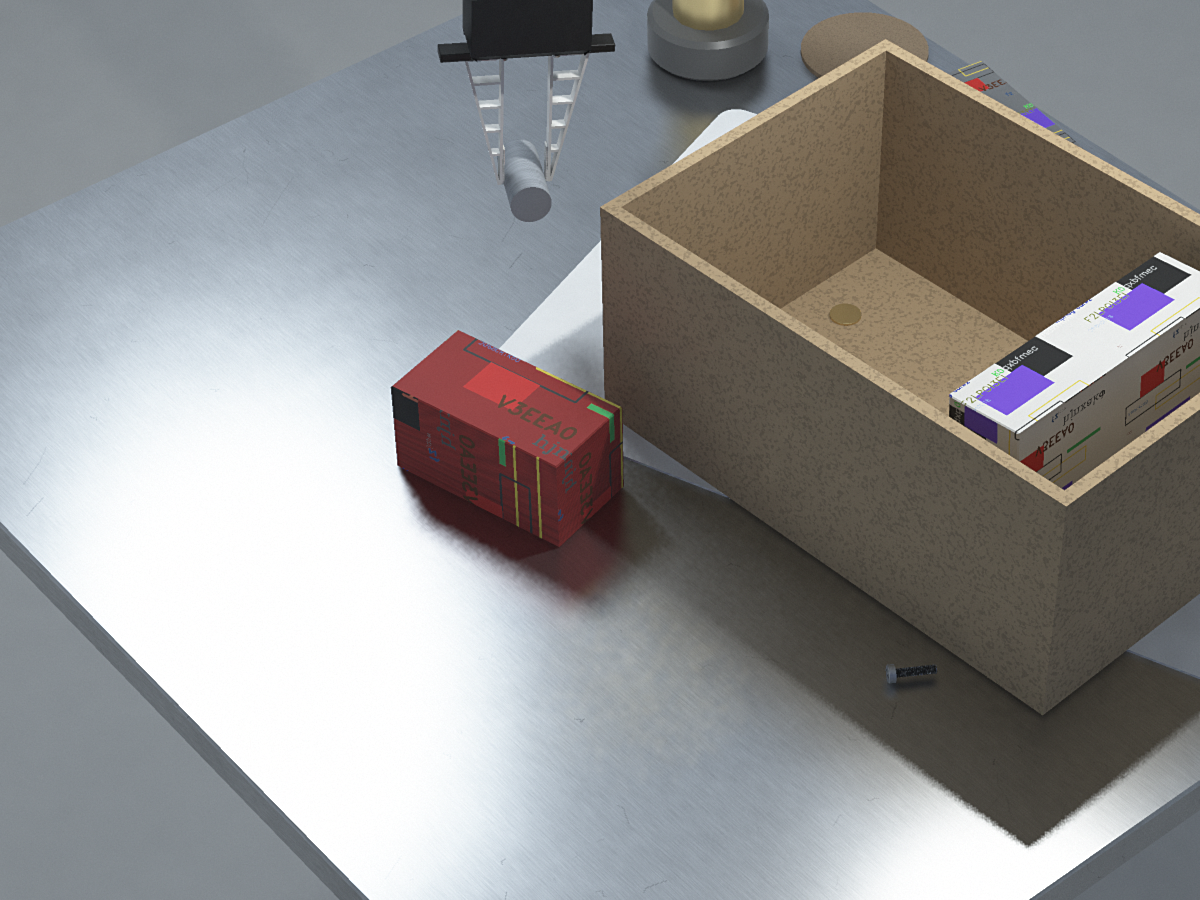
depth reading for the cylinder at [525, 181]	2.0 m
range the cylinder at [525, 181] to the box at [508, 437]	0.2 m
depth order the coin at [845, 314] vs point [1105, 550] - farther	the coin at [845, 314]
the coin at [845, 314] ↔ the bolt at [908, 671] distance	0.3 m
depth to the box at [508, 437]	1.9 m
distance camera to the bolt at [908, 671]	1.9 m
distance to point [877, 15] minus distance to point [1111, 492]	0.6 m
